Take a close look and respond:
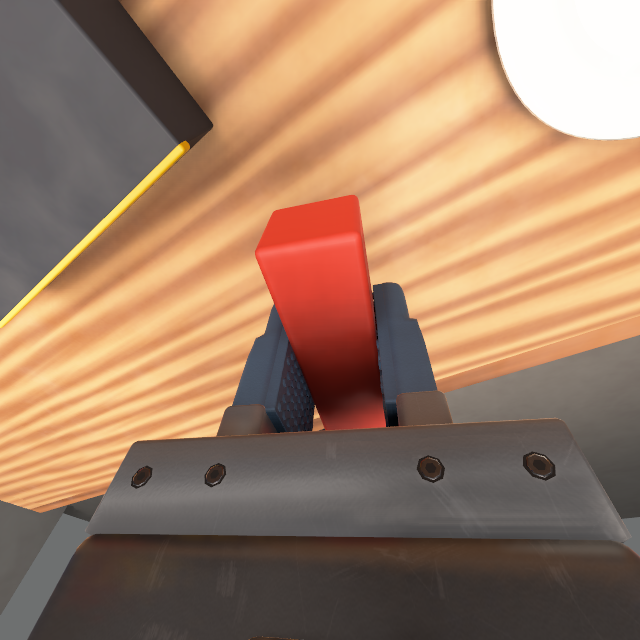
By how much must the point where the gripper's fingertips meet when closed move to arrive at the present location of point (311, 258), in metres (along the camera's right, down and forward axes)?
(-0.012, -0.018, -0.052)

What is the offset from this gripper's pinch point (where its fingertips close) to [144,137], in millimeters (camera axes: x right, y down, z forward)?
(-97, -93, 24)

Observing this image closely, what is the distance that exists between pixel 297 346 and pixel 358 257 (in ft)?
0.122

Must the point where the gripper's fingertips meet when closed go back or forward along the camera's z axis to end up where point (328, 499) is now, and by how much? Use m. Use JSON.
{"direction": "back", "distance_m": 0.075}

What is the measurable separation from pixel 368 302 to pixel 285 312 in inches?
0.96

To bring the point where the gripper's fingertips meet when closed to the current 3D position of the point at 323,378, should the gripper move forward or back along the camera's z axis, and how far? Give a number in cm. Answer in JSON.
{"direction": "back", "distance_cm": 2.0}

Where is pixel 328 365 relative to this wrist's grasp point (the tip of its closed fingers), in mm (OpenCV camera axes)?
(-7, 13, -25)

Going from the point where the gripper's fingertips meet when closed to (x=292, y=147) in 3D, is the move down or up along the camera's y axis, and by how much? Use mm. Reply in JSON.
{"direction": "up", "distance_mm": 115}

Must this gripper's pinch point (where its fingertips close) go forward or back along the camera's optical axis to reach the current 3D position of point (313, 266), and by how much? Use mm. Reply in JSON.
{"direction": "back", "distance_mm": 50}

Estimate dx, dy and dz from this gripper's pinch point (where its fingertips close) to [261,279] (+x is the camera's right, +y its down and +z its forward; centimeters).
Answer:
(-6.1, -3.8, 14.2)

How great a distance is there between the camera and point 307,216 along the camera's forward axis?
0.290 ft

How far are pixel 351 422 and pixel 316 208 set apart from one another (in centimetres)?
8.5

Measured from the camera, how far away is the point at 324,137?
19.8cm

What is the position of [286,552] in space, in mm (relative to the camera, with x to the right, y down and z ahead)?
(-6, 38, 51)

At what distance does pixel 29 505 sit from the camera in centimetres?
76.3

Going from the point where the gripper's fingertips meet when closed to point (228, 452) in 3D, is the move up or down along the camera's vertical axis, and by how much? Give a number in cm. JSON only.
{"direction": "down", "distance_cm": 2.7}

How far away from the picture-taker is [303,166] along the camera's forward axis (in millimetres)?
210

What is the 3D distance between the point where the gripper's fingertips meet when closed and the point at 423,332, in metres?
0.194

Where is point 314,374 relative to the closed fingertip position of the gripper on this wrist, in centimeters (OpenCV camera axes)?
(-1.2, 1.7, -2.2)

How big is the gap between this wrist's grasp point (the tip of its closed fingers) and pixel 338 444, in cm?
7.1
